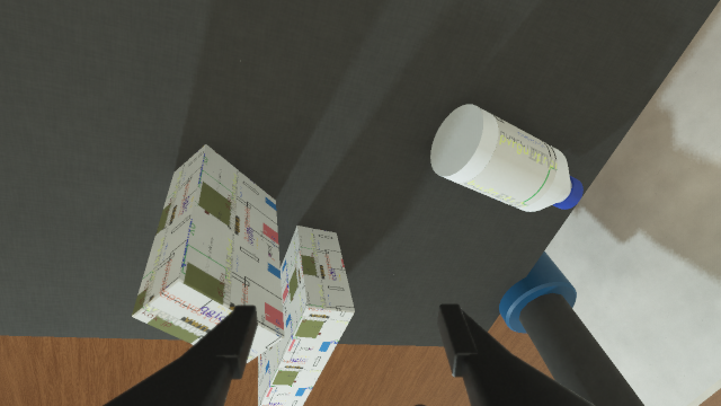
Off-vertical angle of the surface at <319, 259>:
0°
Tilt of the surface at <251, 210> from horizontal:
90°
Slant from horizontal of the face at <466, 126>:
90°
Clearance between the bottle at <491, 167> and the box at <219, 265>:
0.13 meters
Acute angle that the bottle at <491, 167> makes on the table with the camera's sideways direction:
29°
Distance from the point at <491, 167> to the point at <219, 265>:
0.20 meters
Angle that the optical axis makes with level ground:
52°
